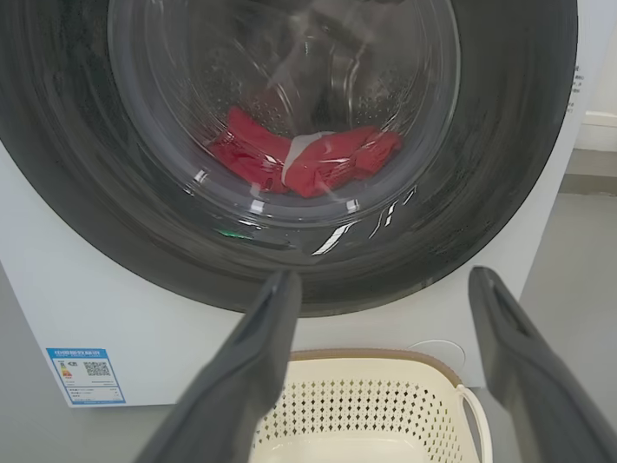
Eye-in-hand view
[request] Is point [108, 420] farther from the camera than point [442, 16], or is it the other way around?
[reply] point [108, 420]
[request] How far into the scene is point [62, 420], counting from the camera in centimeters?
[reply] around 60.3 centimetres
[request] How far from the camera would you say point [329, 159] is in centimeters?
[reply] around 50.1 centimetres
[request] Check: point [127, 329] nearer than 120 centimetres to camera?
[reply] yes
